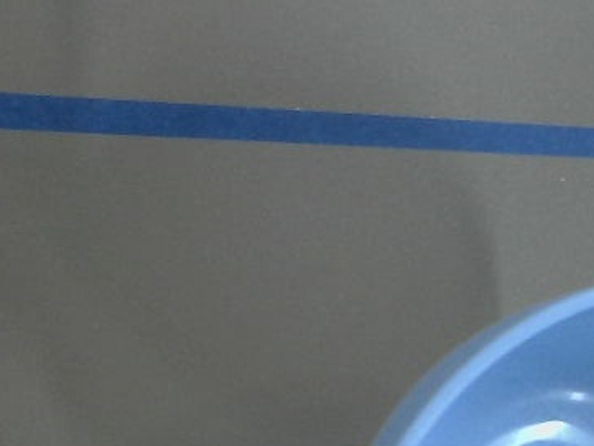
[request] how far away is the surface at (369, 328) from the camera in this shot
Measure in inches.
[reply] 9.4 inches
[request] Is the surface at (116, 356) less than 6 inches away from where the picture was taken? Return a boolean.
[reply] false
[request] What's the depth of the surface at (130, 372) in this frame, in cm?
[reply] 22.1 centimetres
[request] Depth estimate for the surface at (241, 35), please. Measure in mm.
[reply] 222 millimetres
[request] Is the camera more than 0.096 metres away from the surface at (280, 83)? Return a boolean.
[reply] true
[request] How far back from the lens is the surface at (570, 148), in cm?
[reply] 25.4 centimetres
